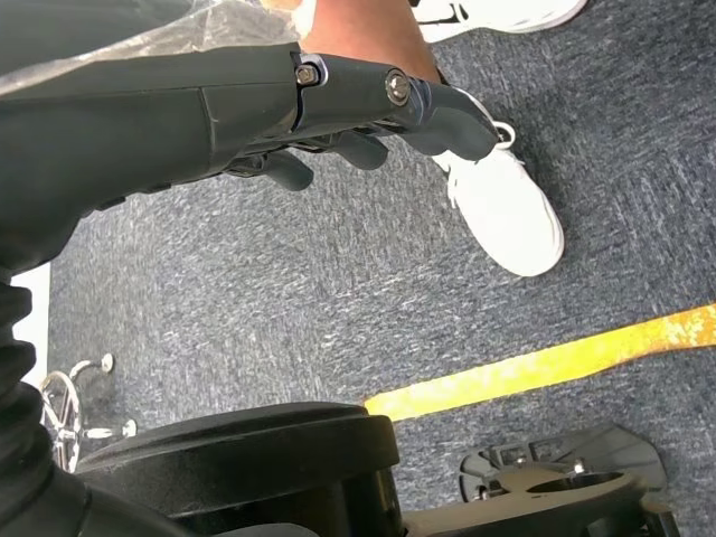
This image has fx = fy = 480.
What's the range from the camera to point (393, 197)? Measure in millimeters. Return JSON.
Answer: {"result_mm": 643}
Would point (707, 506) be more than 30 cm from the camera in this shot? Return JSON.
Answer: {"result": true}
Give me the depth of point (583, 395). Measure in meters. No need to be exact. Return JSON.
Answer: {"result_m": 0.48}
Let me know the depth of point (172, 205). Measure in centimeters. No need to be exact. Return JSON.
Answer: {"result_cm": 94}
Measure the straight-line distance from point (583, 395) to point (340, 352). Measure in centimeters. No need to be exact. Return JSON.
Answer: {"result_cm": 30}
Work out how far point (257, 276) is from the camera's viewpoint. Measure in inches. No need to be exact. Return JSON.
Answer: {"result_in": 30}
